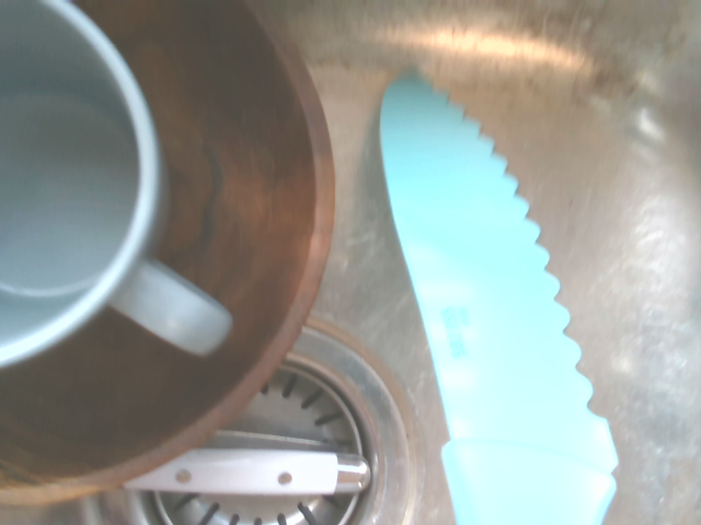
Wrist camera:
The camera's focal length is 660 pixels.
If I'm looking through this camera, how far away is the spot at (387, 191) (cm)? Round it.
25 cm.
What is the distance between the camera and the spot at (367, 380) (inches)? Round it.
10 in.
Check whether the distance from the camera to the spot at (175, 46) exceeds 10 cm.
Yep.
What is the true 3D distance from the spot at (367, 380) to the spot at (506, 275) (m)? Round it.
0.06 m.
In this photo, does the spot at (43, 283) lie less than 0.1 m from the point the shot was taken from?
Nope.
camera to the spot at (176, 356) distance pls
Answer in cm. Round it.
22 cm.
